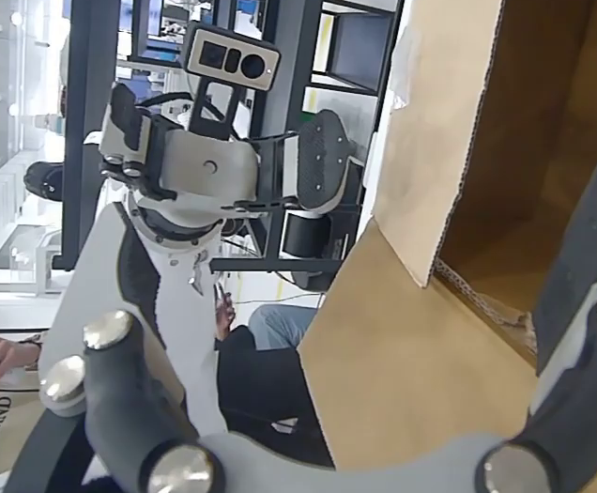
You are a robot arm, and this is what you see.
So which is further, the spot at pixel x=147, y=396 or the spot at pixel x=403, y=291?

the spot at pixel x=403, y=291

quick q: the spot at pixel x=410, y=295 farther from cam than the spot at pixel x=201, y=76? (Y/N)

N

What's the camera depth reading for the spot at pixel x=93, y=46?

697mm

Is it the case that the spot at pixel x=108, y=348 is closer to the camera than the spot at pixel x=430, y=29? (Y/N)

Y

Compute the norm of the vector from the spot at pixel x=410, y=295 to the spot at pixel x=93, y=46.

659mm

